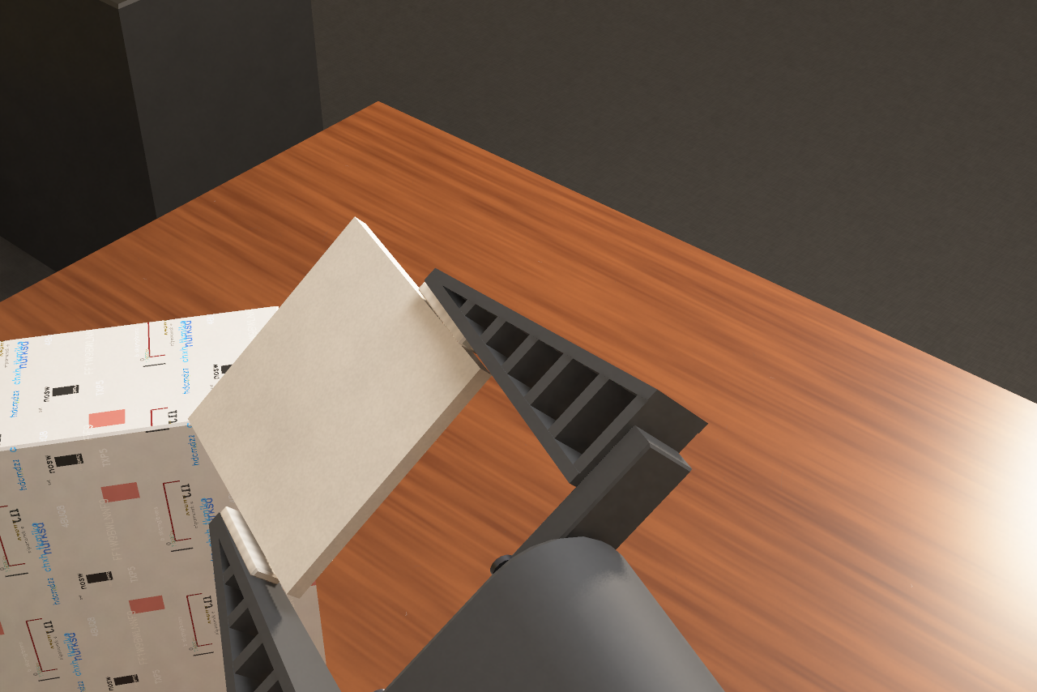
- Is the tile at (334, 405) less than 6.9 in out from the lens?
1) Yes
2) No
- 2)
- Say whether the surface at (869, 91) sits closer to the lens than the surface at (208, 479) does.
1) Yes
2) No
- 2)
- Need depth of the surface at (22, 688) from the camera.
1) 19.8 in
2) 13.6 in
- 1)
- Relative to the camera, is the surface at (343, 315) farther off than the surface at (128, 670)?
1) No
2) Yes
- 1)
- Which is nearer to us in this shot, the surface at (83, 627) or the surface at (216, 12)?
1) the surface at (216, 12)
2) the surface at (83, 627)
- 2)
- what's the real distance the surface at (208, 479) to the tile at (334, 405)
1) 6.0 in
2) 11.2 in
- 1)
